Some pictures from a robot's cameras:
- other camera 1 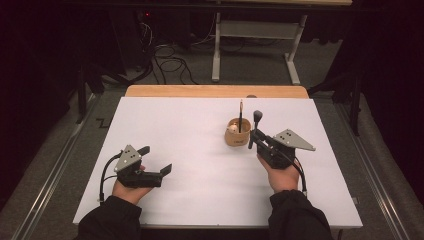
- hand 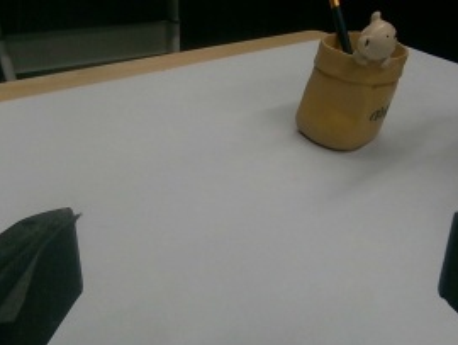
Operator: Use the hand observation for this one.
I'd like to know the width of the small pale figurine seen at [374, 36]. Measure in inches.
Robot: 1.0 inches
